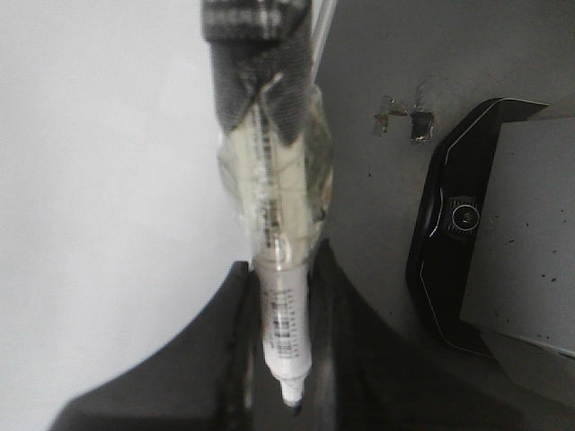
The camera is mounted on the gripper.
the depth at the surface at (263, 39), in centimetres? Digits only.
8.4
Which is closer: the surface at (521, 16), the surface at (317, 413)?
surface at (317, 413)
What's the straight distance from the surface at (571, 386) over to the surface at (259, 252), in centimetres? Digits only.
75.0
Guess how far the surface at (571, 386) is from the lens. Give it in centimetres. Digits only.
66.1
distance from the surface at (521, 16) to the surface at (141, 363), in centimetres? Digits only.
118.0
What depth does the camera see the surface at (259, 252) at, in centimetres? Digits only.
11.0
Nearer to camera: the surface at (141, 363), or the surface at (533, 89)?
surface at (141, 363)
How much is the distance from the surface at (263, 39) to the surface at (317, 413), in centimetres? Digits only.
7.6
